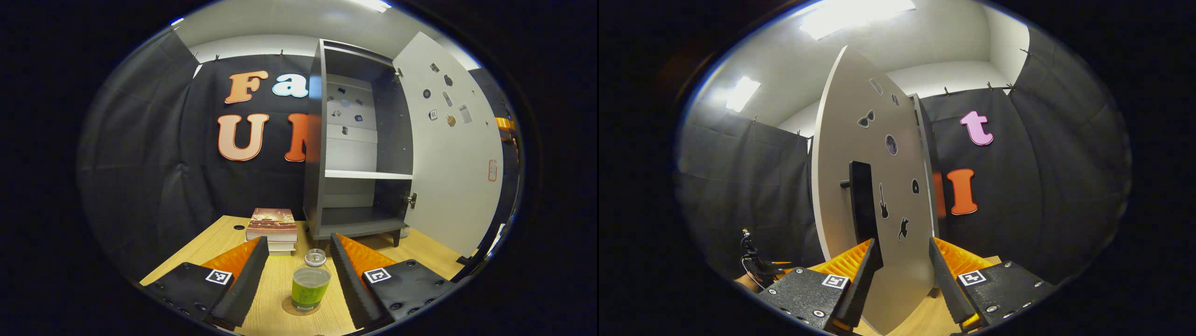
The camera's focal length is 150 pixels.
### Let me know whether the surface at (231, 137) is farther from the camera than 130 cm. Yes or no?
no

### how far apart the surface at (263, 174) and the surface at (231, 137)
about 32 cm

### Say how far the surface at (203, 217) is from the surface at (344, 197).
about 92 cm

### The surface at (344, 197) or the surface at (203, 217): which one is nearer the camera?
the surface at (344, 197)

